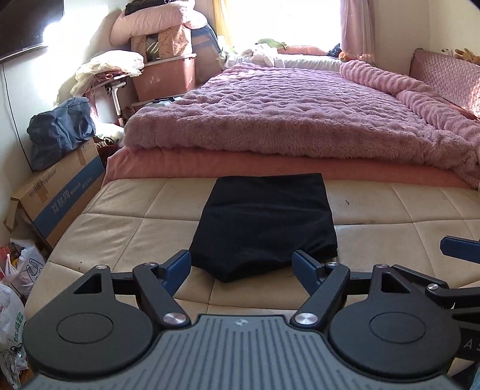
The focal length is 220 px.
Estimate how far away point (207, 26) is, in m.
1.691
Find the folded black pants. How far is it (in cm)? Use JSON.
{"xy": [264, 222], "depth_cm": 38.8}
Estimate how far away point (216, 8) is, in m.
1.629
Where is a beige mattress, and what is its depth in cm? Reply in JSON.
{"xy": [404, 210], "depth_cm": 40.7}
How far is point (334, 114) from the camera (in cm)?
58.5
